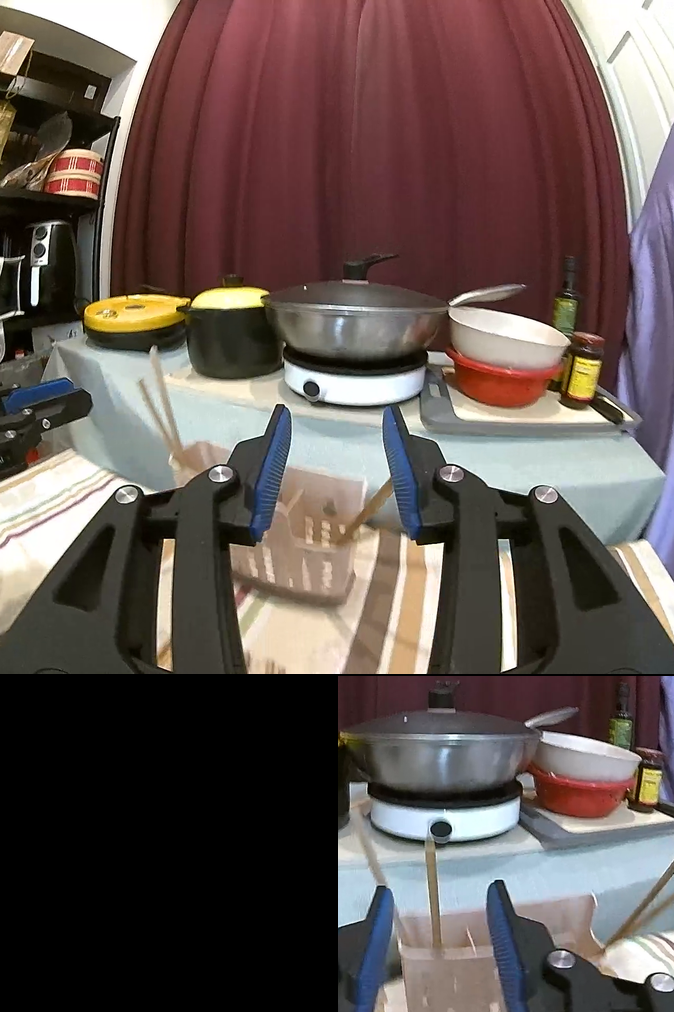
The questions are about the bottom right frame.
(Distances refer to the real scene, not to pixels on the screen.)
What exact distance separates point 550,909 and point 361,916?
0.233 metres

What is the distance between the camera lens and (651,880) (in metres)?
0.536

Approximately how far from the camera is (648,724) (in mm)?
885

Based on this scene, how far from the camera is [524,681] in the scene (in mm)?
893

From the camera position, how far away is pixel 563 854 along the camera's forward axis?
21.64 inches

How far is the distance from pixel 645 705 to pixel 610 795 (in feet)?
1.435

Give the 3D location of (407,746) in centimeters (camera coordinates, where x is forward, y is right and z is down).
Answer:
(41.2, -12.3, -12.4)

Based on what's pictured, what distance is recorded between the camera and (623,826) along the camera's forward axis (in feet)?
2.009

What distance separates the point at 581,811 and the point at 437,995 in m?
0.445

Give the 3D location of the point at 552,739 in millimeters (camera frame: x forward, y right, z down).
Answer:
(710, 104, -220)

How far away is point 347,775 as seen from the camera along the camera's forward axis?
52.7cm

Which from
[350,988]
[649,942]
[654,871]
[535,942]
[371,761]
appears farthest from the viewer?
[654,871]

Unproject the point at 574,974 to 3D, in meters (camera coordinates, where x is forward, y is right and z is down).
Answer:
(0.080, 0.018, 0.032)

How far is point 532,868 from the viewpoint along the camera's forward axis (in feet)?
1.672

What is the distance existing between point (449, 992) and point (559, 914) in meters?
0.132

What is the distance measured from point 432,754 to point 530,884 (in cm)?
22.3

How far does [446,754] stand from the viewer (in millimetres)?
419

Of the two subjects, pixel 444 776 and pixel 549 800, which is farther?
pixel 549 800

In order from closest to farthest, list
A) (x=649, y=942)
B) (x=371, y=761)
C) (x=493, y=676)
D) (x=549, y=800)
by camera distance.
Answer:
(x=371, y=761), (x=649, y=942), (x=549, y=800), (x=493, y=676)

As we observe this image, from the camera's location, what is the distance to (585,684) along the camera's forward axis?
3.173 ft

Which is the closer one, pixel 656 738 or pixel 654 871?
pixel 654 871

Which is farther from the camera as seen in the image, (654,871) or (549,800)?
(549,800)

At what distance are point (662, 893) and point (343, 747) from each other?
587mm
